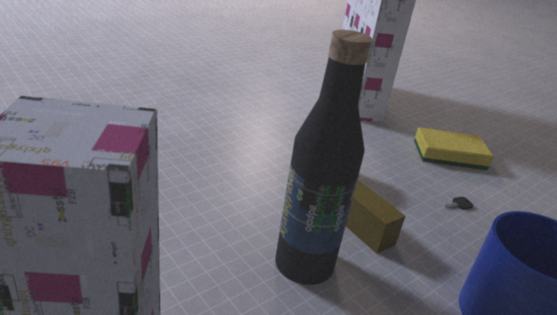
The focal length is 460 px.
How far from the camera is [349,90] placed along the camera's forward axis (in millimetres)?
347

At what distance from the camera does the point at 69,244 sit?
0.233 metres

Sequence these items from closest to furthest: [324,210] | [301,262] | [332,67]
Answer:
[332,67] → [324,210] → [301,262]

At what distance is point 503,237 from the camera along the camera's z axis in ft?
1.430

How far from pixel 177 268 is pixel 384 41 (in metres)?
0.455

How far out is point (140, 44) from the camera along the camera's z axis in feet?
3.065

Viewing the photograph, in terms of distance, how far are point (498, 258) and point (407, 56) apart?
79.1 centimetres

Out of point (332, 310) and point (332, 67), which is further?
point (332, 310)

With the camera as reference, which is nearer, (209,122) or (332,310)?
(332,310)

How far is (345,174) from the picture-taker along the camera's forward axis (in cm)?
37.2

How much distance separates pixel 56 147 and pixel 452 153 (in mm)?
561

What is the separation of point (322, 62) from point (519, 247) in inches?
24.80

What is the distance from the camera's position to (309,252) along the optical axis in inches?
16.27

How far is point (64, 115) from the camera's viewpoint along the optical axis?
0.249 metres

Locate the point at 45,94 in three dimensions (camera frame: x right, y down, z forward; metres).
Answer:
(-0.355, -0.096, 0.698)

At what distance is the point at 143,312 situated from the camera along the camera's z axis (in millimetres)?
286

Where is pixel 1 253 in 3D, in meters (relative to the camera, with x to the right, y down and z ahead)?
(-0.142, 0.049, 0.235)

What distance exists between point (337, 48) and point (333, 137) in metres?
0.068

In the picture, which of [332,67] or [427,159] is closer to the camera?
[332,67]

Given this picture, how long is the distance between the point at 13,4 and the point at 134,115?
1012 millimetres

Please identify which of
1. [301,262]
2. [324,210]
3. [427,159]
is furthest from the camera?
[427,159]

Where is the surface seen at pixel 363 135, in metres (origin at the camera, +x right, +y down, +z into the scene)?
(0.132, -0.034, 0.713)

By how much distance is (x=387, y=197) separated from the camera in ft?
1.890
